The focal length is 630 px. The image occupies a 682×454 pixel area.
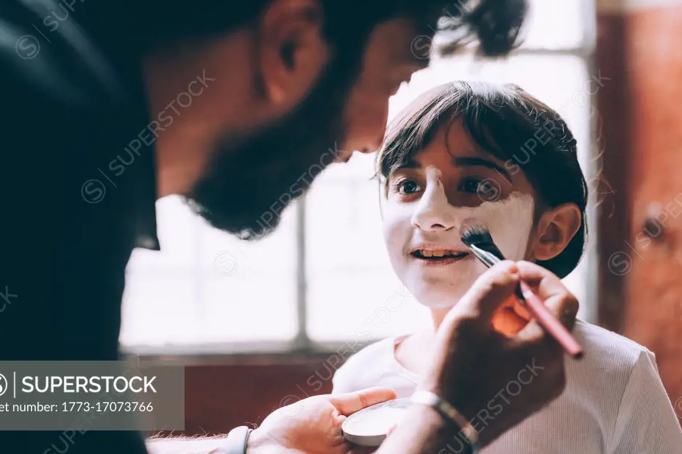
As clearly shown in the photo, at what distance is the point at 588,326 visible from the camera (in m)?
0.72

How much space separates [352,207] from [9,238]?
374mm

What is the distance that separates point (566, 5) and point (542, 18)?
0.03 metres

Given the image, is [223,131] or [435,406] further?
[223,131]

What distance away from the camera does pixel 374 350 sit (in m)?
0.77

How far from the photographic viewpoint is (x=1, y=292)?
645 mm

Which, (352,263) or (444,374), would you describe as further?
(352,263)

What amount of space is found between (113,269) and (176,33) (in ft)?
0.87

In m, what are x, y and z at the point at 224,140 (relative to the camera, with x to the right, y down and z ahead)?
(-0.14, -0.10, 0.75)

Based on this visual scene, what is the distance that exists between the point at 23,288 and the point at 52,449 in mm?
184

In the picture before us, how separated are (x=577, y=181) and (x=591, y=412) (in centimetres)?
27

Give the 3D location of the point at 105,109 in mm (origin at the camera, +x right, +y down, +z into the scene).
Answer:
(-248, -124, 667)

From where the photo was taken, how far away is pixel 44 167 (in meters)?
0.65

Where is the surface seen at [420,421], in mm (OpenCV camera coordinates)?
(79, 194, 629)

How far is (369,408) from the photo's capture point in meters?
0.73

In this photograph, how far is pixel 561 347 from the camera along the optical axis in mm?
614

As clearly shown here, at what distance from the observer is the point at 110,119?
68 cm

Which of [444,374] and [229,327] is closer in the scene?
[444,374]

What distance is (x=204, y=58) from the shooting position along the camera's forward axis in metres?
0.70

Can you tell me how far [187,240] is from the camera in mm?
778
